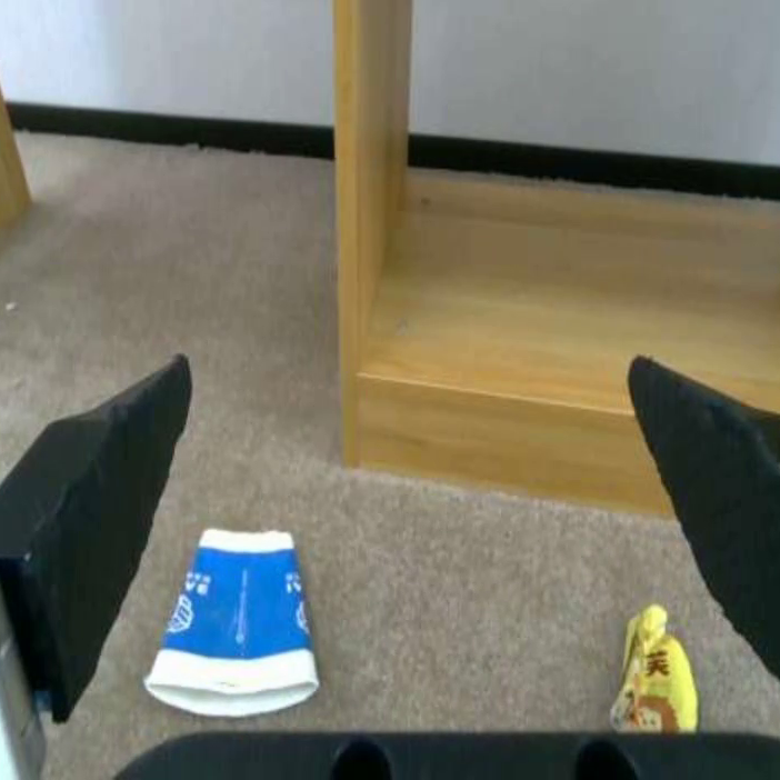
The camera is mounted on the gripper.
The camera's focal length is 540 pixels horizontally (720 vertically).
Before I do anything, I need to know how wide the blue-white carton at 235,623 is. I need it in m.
Probably around 0.109 m.
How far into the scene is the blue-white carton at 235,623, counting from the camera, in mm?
The blue-white carton at 235,623 sits about 421 mm away.
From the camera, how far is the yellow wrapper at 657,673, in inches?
I'd say 15.6 in.
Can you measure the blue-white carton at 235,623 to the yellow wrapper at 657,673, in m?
It comes to 0.322 m.
